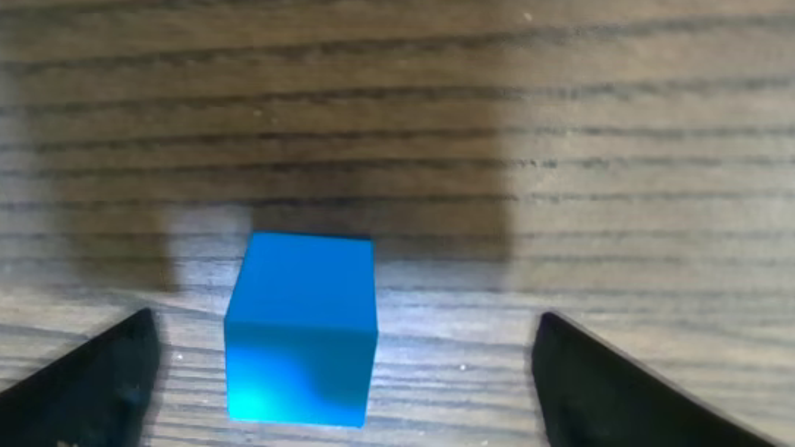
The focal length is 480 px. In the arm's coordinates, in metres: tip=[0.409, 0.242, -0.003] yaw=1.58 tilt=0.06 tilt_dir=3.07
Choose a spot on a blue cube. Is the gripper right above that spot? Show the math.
Blue cube: pixel (303, 327)
Spot straight below the gripper: (346, 335)
Gap right in the picture ≈ -0.007 m
Gap up in the picture ≈ 0.014 m
Picture right, in the arm's axes = (cos(yaw), sin(yaw)) = (cos(1.58), sin(1.58)) = (-0.009, 1.000)
Picture up, in the arm's axes = (-sin(yaw), cos(yaw)) = (-1.000, -0.009)
Move = gap right × picture right + gap up × picture up = -0.007 × (-0.009, 1.000) + 0.014 × (-1.000, -0.009) = (-0.014, -0.007) m
New position = tip + move = (0.409, 0.242) + (-0.014, -0.007) = (0.395, 0.235) m
Distance to move = √((-0.014)² + (-0.007)²) = 0.016 m
Lined up (within 0.02 m)? 0.016 < 0.02, so yes
